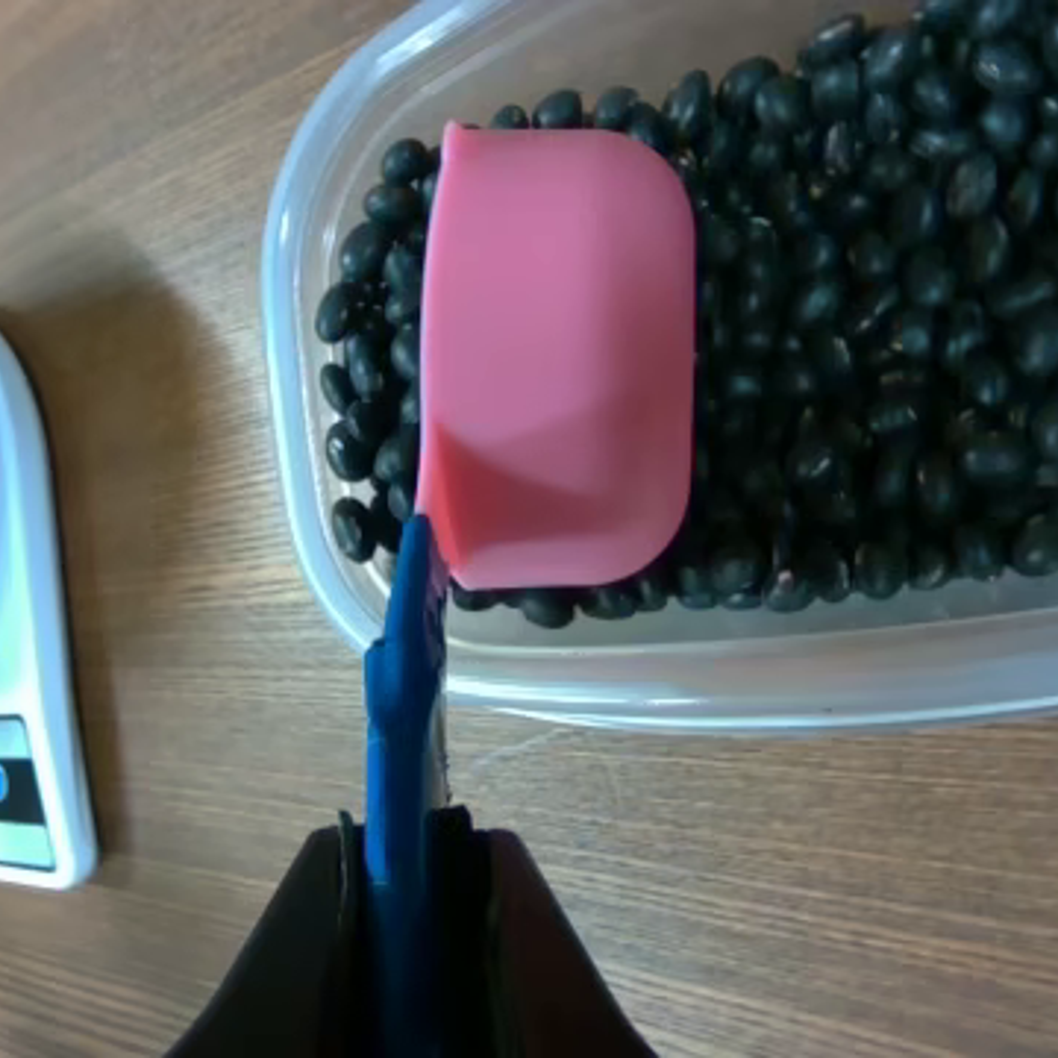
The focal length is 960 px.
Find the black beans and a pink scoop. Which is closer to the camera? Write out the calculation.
Black beans: at (962, 295), depth ≈ 15.3 cm
Pink scoop: at (556, 351), depth ≈ 12.8 cm
Compare the depths: 12.8 < 15.3
Closer: pink scoop
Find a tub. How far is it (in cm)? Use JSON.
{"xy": [818, 677], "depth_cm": 12.6}
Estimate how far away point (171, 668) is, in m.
0.307
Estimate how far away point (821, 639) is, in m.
0.130
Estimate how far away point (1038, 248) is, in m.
0.147
